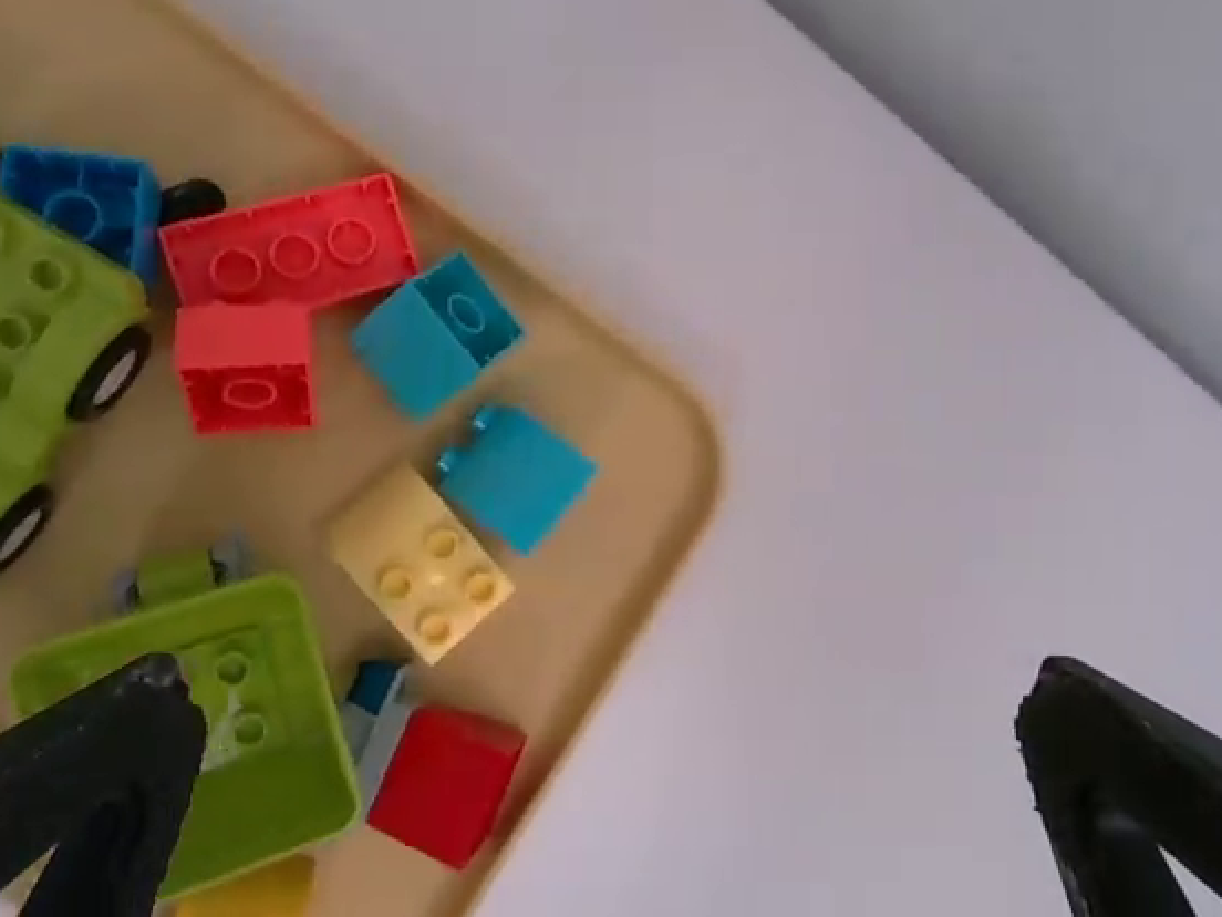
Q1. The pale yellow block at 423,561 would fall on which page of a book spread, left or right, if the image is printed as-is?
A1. left

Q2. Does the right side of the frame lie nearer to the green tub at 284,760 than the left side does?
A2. no

